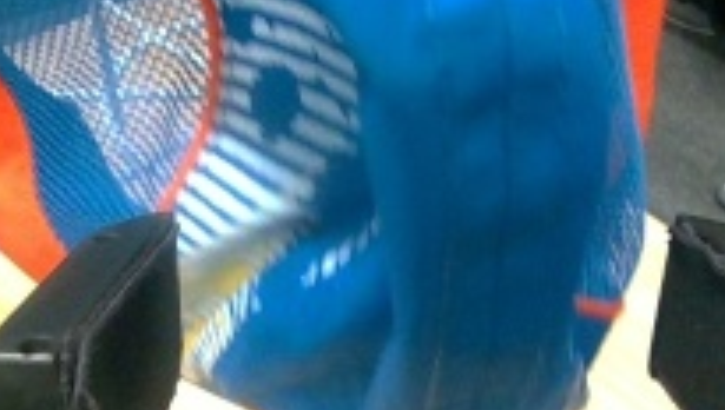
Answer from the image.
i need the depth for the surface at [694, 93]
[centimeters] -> 182.1 cm
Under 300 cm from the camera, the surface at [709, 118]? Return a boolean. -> true
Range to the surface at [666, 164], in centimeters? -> 163.4 cm
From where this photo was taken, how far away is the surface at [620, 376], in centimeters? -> 43.1 cm
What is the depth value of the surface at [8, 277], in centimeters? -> 44.4 cm
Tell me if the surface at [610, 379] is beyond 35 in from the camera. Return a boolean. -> false
